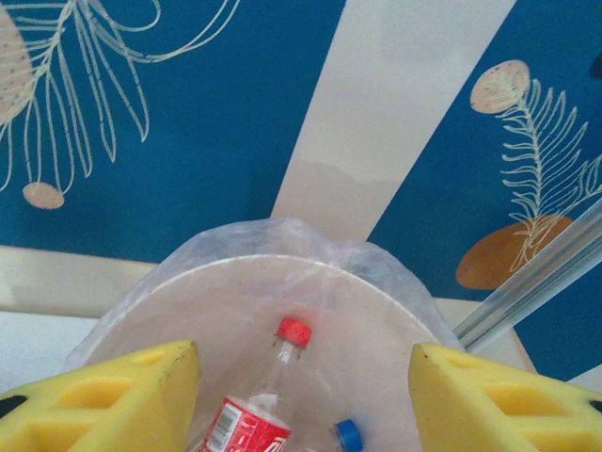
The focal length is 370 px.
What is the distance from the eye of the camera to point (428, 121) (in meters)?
0.34

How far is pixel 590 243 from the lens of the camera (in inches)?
18.08

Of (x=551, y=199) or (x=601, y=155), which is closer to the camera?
(x=601, y=155)

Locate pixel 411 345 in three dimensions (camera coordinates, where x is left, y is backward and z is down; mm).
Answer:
(-89, -292, 94)

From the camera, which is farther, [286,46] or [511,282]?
[511,282]

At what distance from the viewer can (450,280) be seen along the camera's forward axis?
53.3 centimetres

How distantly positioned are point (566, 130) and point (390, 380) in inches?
11.67

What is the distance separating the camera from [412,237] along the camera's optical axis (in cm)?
45.8

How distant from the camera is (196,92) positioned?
0.996ft

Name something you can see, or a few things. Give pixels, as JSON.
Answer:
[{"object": "red-capped clear bottle", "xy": [246, 426]}]

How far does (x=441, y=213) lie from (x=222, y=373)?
29.9cm

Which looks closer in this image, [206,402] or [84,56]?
[84,56]

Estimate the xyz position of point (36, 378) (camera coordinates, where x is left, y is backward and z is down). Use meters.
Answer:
(0.317, -0.441, 0.183)

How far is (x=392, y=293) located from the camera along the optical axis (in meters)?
0.29

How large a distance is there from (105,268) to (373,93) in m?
0.37

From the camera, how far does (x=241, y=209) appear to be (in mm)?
401

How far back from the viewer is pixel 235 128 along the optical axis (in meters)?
0.33

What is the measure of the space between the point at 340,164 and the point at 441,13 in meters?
0.15
